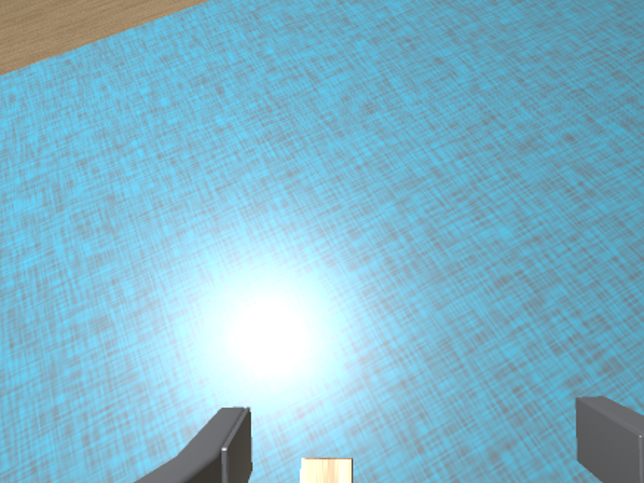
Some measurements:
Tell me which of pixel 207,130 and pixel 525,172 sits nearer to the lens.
pixel 525,172
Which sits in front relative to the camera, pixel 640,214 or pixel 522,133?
pixel 640,214
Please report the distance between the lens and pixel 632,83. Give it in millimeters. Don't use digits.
two hundred forty-seven millimetres
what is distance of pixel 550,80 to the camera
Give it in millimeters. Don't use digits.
two hundred fifty-five millimetres
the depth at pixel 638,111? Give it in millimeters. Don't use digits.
two hundred thirty-six millimetres
